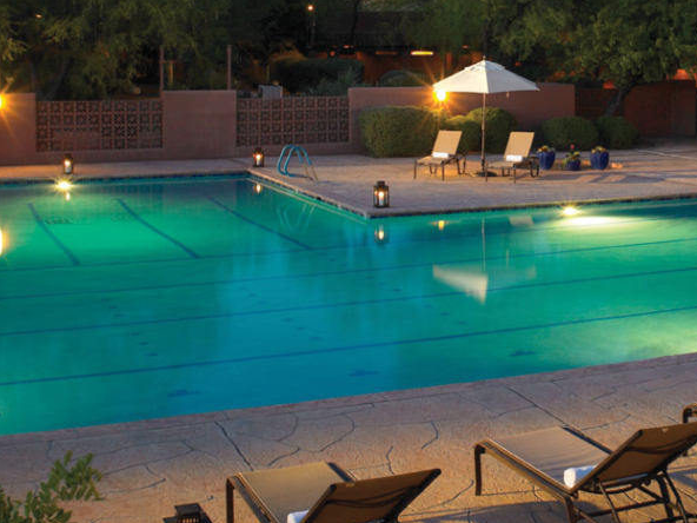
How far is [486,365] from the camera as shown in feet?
29.7

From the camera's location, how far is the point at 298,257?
13.5 metres

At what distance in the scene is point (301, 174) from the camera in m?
20.3

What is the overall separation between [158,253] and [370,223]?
10.6 feet

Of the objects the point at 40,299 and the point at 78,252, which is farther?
the point at 78,252

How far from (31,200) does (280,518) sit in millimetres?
14574

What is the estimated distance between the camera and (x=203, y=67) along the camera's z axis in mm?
33517

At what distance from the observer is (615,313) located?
419 inches

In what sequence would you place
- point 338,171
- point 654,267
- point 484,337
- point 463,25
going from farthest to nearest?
point 463,25
point 338,171
point 654,267
point 484,337

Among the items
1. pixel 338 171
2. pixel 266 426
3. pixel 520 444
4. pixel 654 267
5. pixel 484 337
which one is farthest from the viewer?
pixel 338 171

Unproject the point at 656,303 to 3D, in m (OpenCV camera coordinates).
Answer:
(3.19, 0.43, 11.00)

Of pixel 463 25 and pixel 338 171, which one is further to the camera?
pixel 463 25

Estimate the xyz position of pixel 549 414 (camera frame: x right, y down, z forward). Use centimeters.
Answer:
(126, 96, 667)

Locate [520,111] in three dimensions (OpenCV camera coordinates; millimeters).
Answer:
(4054, -3529, 25019)

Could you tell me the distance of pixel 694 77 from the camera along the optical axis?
2680cm

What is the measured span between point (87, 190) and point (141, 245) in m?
5.68

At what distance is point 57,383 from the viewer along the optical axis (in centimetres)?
864

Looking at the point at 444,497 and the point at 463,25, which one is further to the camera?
the point at 463,25

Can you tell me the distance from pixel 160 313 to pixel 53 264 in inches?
114

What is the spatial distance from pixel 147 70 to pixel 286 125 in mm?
21517

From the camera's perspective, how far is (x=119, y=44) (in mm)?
24797

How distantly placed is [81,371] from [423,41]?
25.2 meters

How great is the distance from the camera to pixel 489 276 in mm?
12305
